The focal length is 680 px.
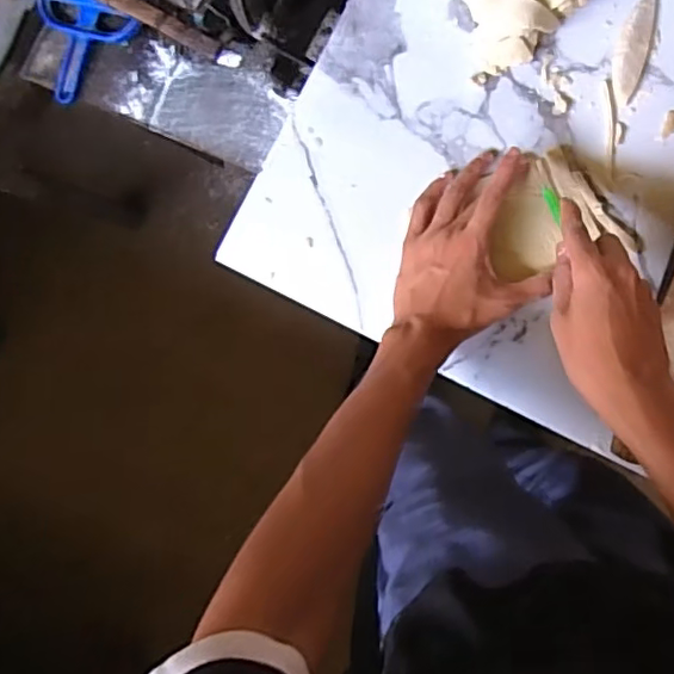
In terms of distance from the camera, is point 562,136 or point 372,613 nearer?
point 562,136

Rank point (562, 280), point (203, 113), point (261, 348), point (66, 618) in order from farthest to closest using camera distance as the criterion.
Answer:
1. point (261, 348)
2. point (66, 618)
3. point (203, 113)
4. point (562, 280)

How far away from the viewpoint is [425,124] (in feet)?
1.867

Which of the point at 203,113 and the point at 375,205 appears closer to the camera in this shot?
the point at 375,205

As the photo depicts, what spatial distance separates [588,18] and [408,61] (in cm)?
16.5

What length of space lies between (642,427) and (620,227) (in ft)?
0.672

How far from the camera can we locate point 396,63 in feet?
1.887

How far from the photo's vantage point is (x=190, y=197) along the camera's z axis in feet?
5.144

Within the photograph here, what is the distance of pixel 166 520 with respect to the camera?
1.747 m

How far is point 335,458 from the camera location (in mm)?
447

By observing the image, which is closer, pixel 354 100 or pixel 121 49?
pixel 354 100

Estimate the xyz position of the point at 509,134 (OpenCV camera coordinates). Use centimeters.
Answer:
(14.9, -17.6, 55.4)

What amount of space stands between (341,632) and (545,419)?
0.232 m

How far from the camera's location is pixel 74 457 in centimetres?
170.9

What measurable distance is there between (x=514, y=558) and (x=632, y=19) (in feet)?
1.522

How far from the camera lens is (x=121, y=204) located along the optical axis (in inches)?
62.23

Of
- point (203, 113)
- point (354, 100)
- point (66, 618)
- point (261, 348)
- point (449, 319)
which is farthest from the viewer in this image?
point (261, 348)

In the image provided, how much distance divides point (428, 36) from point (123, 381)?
1.342m

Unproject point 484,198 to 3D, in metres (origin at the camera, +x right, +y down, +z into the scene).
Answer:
(0.116, -0.109, 0.510)

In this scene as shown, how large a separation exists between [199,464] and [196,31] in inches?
51.41

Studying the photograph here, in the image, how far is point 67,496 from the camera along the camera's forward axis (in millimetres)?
1691

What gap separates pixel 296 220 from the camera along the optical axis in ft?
1.981

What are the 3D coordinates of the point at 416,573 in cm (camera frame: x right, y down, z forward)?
(7.2, 19.3, 60.3)
